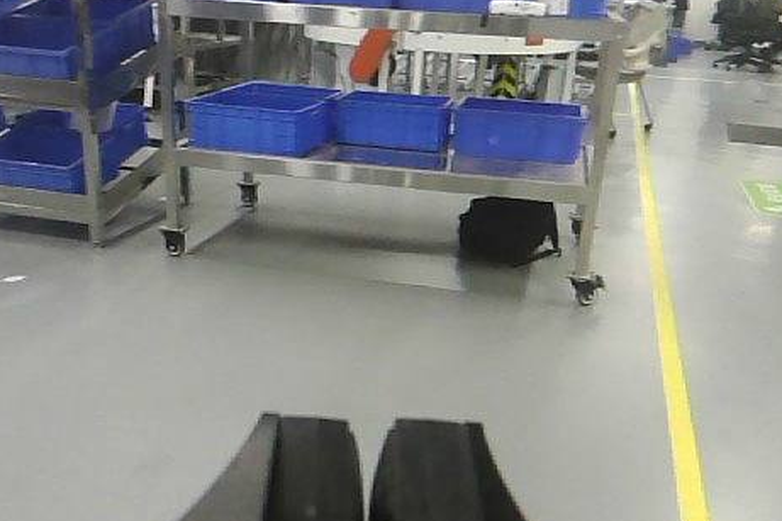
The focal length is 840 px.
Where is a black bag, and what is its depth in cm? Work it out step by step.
Pixel: (506, 229)
Endpoints: (458, 232), (557, 232)
Size in pixels = 557 - 458 = 99 px
Physical size ≈ 35.2 cm
Depth = focal length · physical size / size in pixels = 840 · 35.2 / 99 = 298.7 cm
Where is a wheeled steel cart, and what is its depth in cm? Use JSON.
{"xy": [382, 172], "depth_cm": 263.9}
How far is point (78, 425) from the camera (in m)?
1.83
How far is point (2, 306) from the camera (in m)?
2.42
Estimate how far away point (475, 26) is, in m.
2.43
